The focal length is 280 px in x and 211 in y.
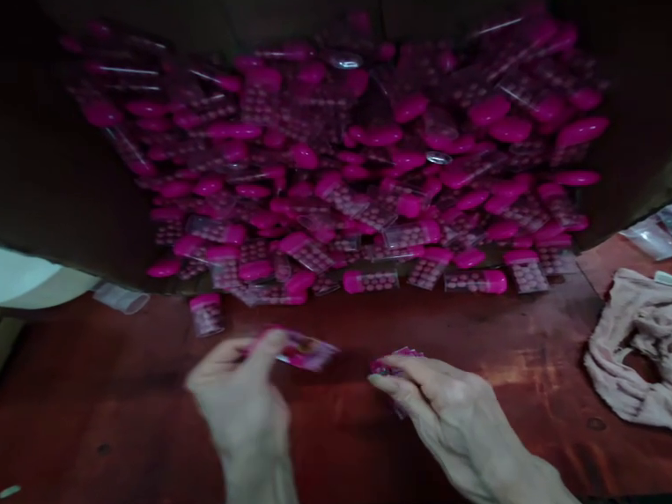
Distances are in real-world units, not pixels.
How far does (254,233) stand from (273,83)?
22.0 centimetres

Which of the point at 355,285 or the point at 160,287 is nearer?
the point at 355,285

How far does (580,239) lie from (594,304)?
0.099 metres

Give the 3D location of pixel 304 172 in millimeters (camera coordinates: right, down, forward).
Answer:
(-40, -137, 380)

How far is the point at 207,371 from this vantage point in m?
0.211

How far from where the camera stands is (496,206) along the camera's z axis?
0.298 metres

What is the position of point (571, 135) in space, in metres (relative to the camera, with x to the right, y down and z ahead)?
(0.225, -0.148, 0.252)

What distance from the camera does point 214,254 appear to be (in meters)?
0.375

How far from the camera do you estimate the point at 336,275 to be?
0.355 meters

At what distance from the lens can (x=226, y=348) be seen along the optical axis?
8.79 inches

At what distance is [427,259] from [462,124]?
0.204 metres

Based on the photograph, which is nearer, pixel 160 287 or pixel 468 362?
pixel 468 362

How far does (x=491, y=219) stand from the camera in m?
0.336

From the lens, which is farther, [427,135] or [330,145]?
[330,145]

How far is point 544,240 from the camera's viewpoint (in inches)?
12.05

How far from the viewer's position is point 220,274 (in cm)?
36.3

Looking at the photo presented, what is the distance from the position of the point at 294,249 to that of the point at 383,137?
202 millimetres

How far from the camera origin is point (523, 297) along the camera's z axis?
11.62 inches

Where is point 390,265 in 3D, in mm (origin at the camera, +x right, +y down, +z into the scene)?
(69, 23, 344)

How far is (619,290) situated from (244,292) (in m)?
0.445

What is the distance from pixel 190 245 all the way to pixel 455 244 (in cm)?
34.1
